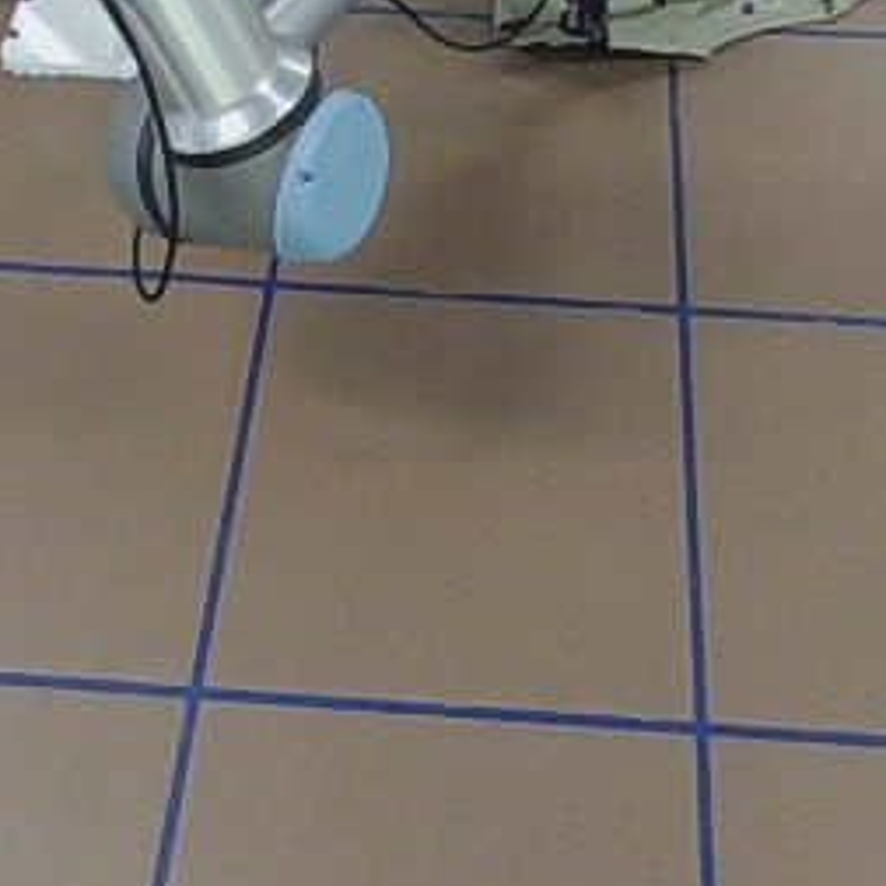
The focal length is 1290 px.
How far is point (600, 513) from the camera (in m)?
1.118
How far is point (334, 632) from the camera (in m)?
1.056
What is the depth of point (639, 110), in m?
1.396
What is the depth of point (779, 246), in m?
1.294
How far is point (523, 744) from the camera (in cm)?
100.2
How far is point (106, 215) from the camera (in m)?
1.307
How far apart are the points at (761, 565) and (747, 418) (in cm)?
14.6
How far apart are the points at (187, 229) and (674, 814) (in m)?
0.563
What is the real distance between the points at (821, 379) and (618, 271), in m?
0.218
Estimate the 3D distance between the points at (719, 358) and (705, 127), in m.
0.300
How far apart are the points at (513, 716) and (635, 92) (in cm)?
70.2
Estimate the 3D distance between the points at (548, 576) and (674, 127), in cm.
54.1
